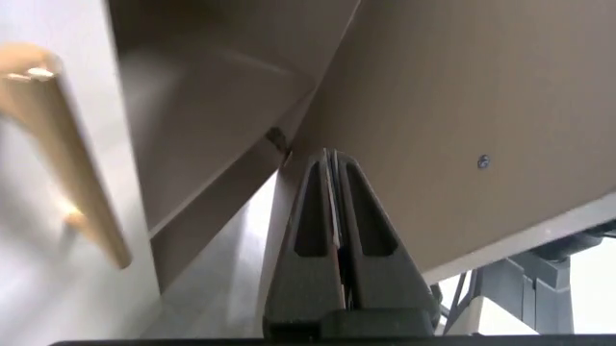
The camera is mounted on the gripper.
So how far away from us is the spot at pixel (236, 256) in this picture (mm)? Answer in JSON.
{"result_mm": 708}
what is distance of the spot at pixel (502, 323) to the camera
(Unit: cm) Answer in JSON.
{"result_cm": 40}
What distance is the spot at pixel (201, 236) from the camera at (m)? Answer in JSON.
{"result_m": 0.60}
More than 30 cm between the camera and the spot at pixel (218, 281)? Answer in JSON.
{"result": true}
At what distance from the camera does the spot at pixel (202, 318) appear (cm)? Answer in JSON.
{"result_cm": 61}
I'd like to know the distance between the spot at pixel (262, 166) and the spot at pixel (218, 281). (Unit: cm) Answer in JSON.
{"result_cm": 27}
